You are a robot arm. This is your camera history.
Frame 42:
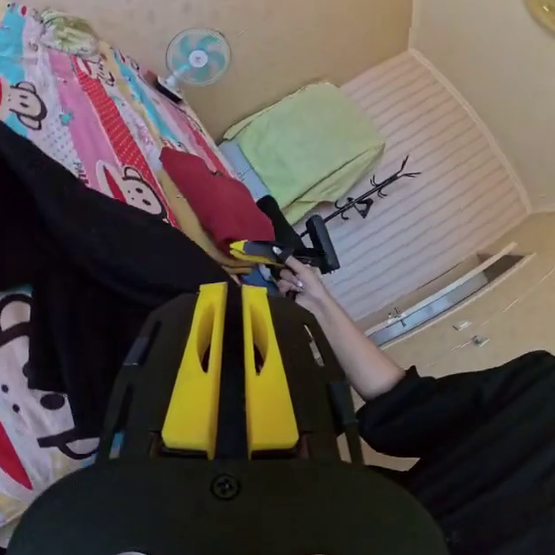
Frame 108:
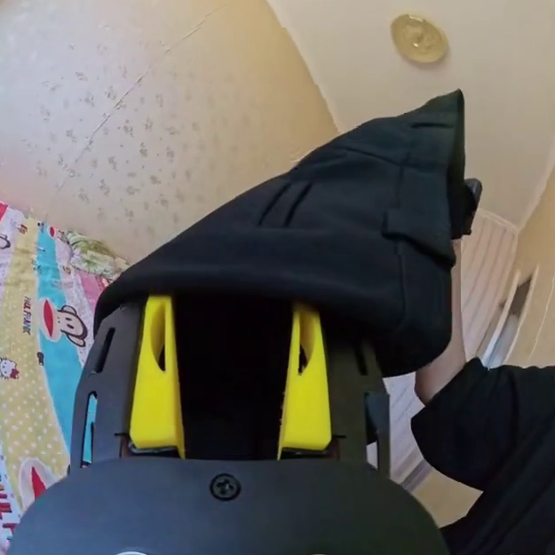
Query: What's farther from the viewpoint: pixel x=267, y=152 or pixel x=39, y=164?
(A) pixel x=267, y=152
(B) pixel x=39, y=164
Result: A
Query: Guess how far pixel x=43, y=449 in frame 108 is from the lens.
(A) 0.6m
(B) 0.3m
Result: B
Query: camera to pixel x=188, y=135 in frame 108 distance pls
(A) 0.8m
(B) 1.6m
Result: B
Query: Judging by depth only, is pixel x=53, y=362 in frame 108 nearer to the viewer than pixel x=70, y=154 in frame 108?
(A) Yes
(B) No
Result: A
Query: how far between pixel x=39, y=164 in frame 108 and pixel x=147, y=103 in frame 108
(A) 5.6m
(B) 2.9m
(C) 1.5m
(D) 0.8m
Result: D
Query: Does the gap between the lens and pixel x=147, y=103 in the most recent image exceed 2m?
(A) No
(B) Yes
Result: A
